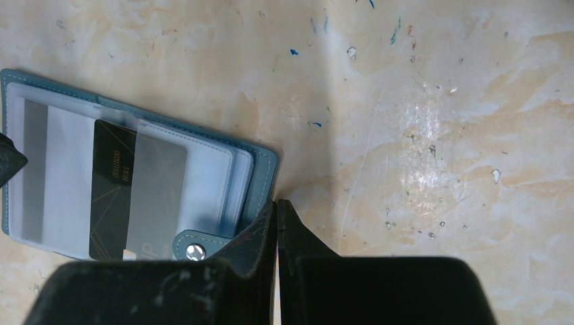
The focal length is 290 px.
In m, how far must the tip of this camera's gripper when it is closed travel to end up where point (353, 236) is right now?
0.041

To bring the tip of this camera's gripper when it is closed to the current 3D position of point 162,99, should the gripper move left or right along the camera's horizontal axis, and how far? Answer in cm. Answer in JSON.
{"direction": "left", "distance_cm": 6.0}

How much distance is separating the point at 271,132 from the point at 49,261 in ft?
0.584

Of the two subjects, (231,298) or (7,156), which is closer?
(231,298)

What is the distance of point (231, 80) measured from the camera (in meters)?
0.141

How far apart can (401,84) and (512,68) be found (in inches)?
1.73

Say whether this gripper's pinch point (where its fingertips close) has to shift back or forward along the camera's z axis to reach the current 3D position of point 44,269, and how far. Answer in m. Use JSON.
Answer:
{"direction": "forward", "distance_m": 0.046}

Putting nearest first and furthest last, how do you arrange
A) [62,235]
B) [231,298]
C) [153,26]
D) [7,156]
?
1. [231,298]
2. [7,156]
3. [153,26]
4. [62,235]

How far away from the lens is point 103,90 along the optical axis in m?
0.154

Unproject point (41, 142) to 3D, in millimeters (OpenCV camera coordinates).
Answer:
(-135, -12, 159)

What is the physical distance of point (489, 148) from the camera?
0.419 feet

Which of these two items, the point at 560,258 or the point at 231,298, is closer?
the point at 231,298

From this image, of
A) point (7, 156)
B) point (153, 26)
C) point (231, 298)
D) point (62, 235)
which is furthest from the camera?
point (62, 235)

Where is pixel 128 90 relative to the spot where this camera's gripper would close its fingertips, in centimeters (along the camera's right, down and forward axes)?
(-7.9, -5.9, 0.3)

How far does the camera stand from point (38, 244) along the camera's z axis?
18.0cm

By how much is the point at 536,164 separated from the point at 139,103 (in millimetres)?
191

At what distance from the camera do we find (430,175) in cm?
13.5

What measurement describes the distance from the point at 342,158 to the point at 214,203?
0.068 metres

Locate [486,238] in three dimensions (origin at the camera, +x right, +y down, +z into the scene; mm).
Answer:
(95, 35, 138)

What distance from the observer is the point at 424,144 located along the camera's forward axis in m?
0.132

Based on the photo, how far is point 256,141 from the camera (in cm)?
14.6

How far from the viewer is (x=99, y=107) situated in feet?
0.493

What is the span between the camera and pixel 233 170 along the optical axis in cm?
14.3

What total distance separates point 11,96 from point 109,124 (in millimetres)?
59

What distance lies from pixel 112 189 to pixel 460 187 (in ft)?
0.580

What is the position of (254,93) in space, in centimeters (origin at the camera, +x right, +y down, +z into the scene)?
(-1.6, -3.4, 14.1)
